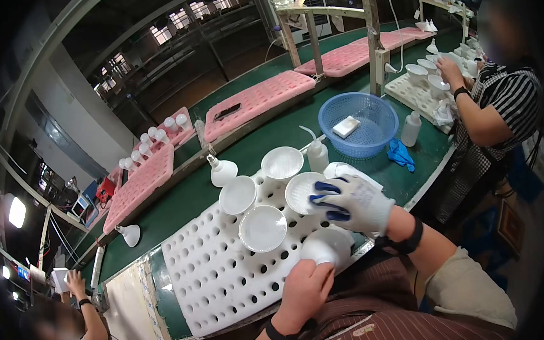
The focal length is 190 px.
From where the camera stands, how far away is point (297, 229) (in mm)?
487

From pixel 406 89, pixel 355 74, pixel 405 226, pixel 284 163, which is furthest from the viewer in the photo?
pixel 355 74

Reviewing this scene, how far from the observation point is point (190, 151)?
1.059 metres

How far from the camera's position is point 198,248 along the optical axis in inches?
21.08

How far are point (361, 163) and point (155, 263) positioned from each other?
0.861 meters

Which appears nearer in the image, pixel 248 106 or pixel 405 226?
pixel 405 226

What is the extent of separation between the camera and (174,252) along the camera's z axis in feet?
1.799

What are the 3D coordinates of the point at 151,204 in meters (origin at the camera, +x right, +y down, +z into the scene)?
(-0.556, 0.155, 0.735)

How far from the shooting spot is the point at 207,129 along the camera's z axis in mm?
830

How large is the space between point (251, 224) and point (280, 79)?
2.505 ft

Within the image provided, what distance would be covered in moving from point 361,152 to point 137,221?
3.284ft

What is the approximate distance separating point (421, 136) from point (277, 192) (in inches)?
23.43

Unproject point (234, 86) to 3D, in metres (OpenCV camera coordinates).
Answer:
(-0.253, -0.574, 1.197)

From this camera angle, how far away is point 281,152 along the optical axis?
542mm

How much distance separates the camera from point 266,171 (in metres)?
0.521

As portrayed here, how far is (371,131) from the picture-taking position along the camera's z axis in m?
0.635

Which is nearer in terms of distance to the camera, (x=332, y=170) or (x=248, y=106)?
(x=332, y=170)

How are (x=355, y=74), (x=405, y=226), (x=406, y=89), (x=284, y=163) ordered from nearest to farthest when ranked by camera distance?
(x=405, y=226) → (x=284, y=163) → (x=406, y=89) → (x=355, y=74)

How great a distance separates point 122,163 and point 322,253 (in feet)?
3.893

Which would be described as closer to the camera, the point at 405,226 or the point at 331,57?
the point at 405,226

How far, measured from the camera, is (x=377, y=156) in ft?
1.894

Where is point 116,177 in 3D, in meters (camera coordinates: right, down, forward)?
(-1.097, 0.045, 1.003)

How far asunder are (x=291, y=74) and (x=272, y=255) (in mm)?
854
